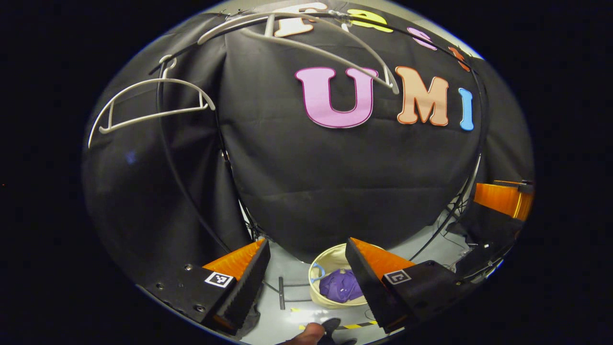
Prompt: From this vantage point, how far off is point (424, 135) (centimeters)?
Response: 50.0 centimeters.

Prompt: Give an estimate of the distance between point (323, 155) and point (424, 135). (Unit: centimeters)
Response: I'd say 46.7 centimeters.

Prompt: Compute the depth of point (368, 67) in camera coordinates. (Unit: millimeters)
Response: About 400 millimeters.

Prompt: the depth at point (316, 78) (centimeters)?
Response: About 45.6 centimeters.

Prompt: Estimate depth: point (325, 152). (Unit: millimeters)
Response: 588 millimeters or so.

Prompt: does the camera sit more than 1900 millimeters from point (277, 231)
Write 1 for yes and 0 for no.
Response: 0

